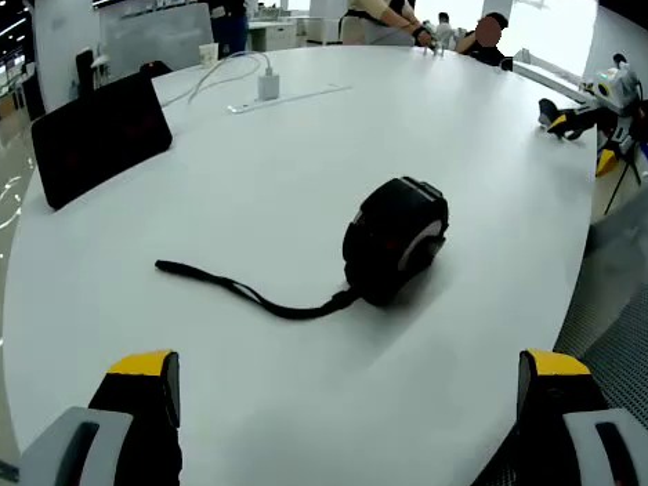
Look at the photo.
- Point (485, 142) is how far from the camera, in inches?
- 18.6 in
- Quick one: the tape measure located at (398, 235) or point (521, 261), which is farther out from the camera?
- point (521, 261)
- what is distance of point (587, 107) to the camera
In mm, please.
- 311 mm
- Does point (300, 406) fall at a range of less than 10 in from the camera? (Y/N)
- Y
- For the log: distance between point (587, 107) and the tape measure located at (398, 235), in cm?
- 48.6 cm
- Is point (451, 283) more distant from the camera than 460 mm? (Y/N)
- N
